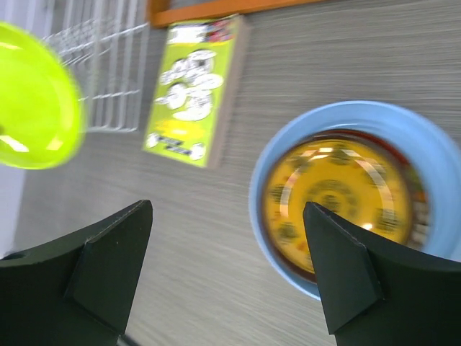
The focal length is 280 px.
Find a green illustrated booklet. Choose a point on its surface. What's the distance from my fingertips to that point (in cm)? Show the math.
Where the fingertips would meet: pixel (226, 206), depth ≈ 14.9 cm
Green illustrated booklet: pixel (191, 111), depth ≈ 38.4 cm
Ahead = object depth − fingertip depth = 38.4 − 14.9 = 23.5 cm
Right of the fingertips ≈ -5.2 cm
Down from the fingertips ≈ -10.1 cm
Total distance = √(ahead² + right² + down²) = √(23.5² + (-5.2)² + (-10.1)²) = 26.1 cm
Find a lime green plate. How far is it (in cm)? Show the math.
Position in the image: (42, 117)
Edge pixels: (42, 45), (42, 168)
Size in pixels = 168 − 45 = 123 px
Physical size ≈ 12.7 cm
Depth = focal length × physical size / size in pixels = 280 × 12.7 / 123 = 28.9 cm
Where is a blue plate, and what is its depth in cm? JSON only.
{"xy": [433, 153], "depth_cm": 24.0}
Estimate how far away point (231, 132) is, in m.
0.376
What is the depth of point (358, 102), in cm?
26.8
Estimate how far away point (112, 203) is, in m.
0.500
